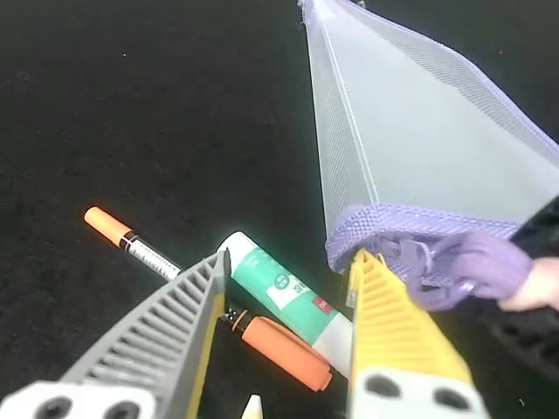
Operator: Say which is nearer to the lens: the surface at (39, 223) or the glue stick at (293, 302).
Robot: The glue stick at (293, 302).
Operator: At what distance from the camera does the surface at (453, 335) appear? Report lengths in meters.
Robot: Around 0.193 m.
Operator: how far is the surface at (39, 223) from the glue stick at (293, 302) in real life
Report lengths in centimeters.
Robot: Around 14.6 cm.
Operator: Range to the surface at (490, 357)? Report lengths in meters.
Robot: Around 0.188 m.
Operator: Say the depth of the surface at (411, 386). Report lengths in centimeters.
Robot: Around 7.4 cm.
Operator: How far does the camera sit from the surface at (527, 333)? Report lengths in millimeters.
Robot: Around 79 mm.
